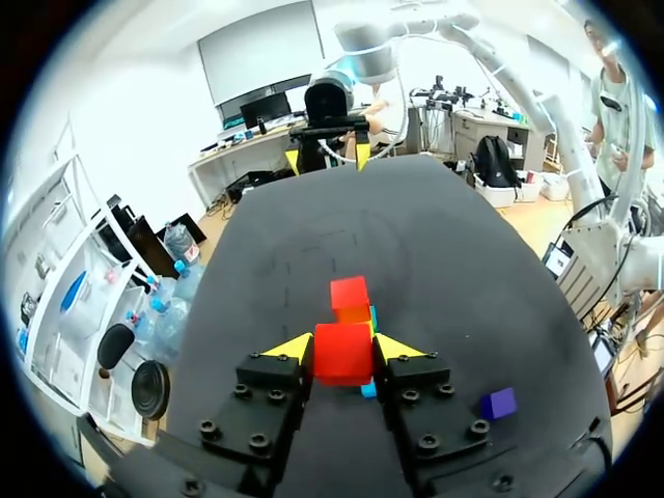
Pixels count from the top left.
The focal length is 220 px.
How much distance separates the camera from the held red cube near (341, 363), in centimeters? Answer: 10.0 centimeters
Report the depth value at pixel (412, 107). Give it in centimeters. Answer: 207.7 centimeters
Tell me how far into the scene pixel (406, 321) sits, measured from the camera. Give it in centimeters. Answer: 27.7 centimeters
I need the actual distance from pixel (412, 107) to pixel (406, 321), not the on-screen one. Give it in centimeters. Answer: 267.2 centimeters
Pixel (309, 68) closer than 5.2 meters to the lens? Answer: yes
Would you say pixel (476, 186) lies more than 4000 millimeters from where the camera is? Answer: no
